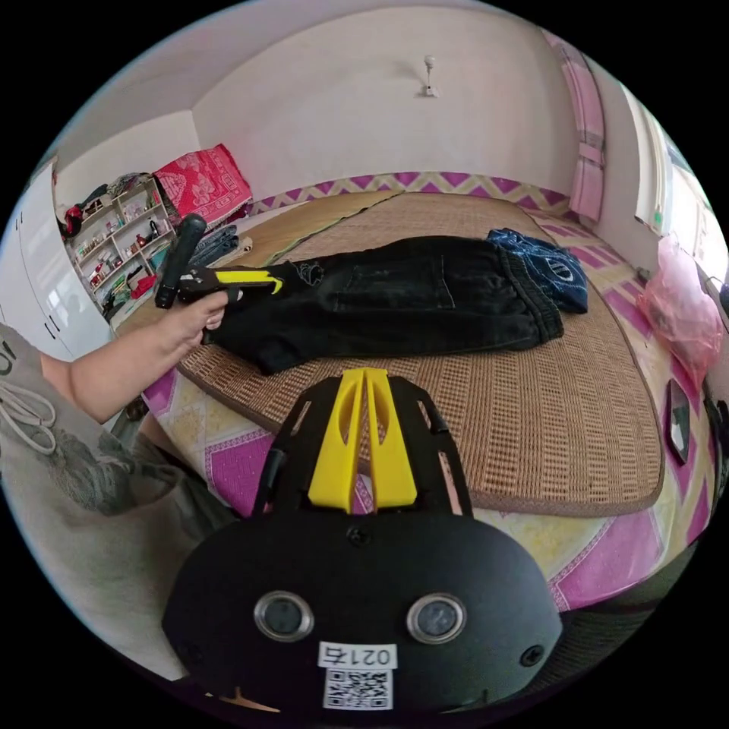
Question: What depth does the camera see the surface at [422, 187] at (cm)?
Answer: Around 140.8cm.

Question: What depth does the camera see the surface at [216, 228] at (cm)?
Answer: It's 181.4cm away.

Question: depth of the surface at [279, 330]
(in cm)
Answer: That's 30.4cm.

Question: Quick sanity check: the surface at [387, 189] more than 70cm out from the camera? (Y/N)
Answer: Y

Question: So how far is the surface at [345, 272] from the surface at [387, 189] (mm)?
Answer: Best guess: 1757mm.

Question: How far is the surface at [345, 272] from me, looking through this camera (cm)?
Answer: Roughly 46.6cm from the viewpoint.

